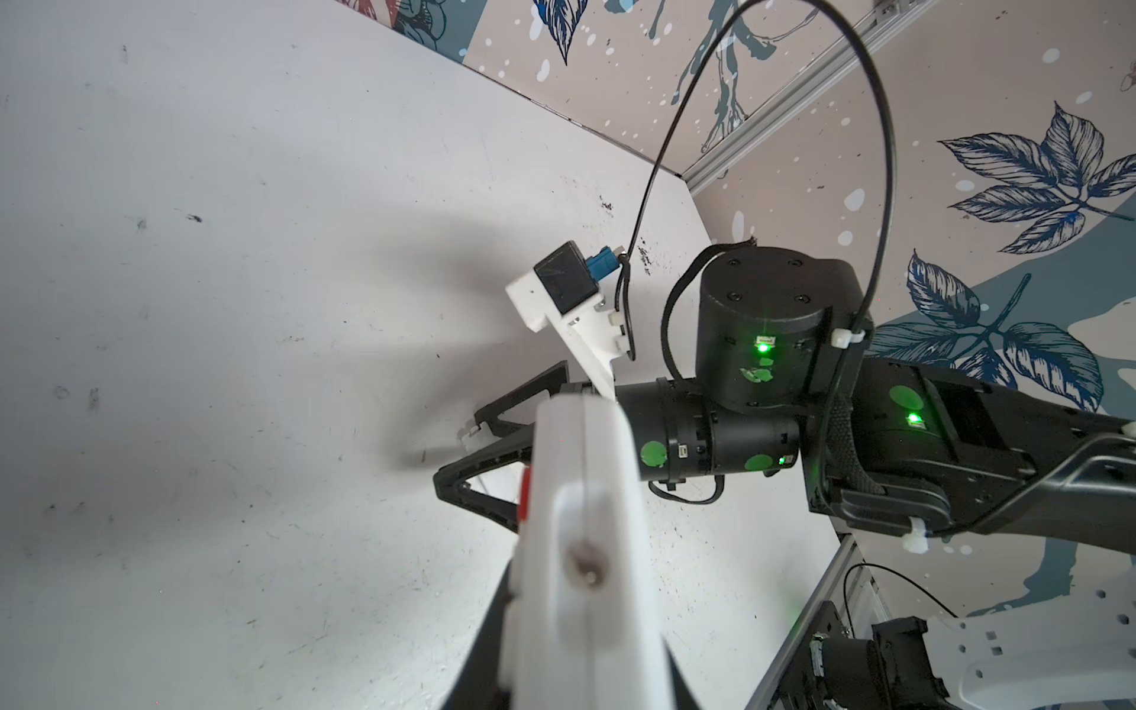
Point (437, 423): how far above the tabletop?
0.000 m
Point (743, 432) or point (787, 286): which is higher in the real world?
point (787, 286)
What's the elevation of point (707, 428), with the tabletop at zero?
0.158 m
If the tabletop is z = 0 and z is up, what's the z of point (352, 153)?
0.000 m
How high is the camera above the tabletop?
0.272 m
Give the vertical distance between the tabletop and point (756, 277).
0.218 m
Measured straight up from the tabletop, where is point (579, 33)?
0.084 m
